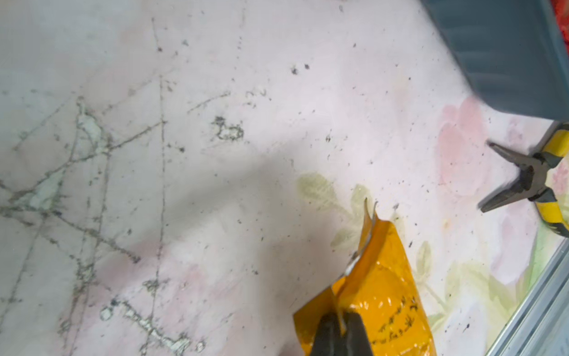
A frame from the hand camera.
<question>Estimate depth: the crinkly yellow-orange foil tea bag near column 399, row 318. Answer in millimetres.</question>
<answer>107</answer>
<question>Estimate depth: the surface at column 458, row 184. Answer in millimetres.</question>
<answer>191</answer>
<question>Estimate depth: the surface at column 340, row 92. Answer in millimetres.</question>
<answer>148</answer>
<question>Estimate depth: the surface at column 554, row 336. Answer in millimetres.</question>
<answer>279</answer>
